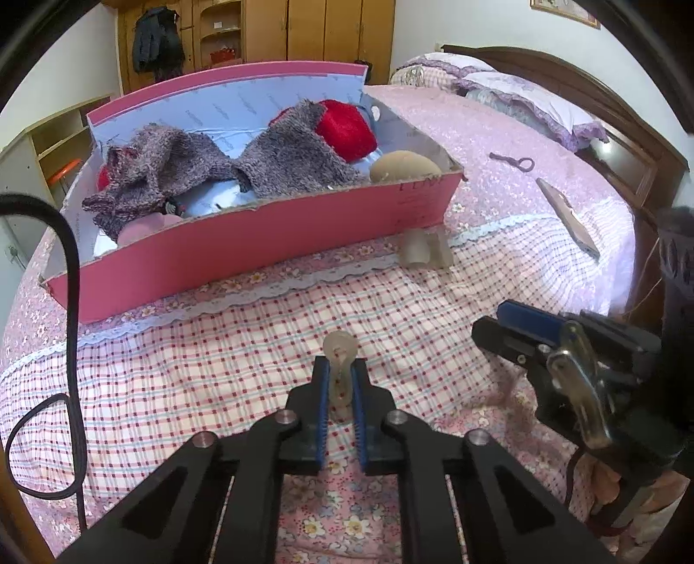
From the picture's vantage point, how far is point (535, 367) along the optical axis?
98 mm

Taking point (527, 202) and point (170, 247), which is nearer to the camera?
point (170, 247)

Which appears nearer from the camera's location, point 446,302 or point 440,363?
point 440,363

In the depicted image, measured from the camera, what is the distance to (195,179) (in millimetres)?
151

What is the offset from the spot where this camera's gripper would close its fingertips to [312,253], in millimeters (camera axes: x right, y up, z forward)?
(-13, 61, 27)

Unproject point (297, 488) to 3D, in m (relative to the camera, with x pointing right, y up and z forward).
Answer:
(-0.016, -0.081, 0.090)

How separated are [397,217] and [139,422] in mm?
188

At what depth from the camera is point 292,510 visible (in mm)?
83

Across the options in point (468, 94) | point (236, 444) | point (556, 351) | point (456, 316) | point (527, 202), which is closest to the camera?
point (236, 444)

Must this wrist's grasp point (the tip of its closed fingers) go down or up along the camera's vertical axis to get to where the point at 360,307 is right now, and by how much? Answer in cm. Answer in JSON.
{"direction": "up", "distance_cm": 2.9}

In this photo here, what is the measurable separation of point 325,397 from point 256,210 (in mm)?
83

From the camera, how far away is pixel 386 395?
0.09m

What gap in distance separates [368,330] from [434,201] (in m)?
0.10

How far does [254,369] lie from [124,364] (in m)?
0.08

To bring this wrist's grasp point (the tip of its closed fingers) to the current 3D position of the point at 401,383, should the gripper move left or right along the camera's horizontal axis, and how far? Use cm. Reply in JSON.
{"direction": "right", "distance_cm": 3.3}

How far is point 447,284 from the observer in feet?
0.52

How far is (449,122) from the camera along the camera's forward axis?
0.48m

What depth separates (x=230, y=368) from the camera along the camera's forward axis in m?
0.12

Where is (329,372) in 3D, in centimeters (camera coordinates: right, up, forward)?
(-0.2, -3.1, 10.7)

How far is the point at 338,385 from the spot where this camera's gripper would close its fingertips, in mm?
16

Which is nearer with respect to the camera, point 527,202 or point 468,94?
point 527,202

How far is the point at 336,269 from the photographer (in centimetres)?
15.5

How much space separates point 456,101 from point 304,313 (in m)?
1.20

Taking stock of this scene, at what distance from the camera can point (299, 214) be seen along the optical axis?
125 mm

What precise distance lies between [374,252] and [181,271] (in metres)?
0.11

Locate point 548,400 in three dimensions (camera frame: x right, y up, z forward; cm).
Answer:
(8.9, -4.4, 7.9)

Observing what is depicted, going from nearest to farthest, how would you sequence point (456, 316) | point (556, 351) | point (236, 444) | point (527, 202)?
point (236, 444), point (556, 351), point (456, 316), point (527, 202)
